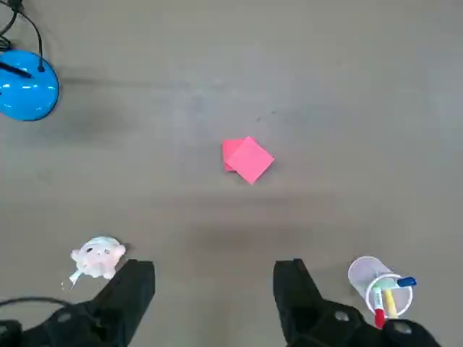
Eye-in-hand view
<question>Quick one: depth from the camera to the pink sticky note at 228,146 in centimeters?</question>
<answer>54.0 centimetres</answer>
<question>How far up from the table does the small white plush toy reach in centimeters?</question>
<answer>8.2 centimetres</answer>
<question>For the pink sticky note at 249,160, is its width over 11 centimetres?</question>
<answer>no</answer>
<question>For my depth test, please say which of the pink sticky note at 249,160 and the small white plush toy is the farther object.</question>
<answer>the small white plush toy</answer>
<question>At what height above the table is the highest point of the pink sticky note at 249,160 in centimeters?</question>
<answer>12.2 centimetres</answer>
